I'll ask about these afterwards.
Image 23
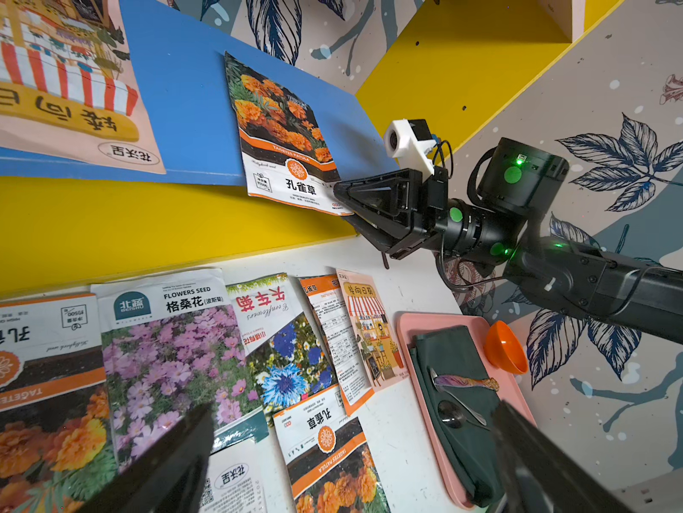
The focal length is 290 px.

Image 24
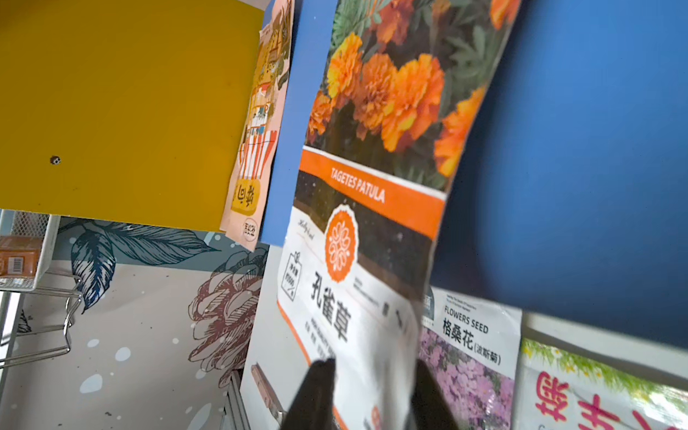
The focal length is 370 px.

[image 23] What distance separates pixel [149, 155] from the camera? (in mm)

187 mm.

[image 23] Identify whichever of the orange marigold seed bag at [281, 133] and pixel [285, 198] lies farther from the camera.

The orange marigold seed bag at [281, 133].

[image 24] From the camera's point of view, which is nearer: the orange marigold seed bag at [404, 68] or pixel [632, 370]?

The orange marigold seed bag at [404, 68].

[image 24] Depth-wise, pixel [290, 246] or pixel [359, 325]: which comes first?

Pixel [359, 325].

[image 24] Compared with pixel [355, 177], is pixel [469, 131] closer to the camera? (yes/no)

Yes.

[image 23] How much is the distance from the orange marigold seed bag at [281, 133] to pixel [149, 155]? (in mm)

139 mm.

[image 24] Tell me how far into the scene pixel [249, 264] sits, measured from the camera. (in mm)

768 mm.

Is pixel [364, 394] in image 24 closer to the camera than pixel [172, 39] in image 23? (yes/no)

Yes.

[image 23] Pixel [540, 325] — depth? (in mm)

651 mm.

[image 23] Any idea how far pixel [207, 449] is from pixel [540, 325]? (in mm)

756 mm.

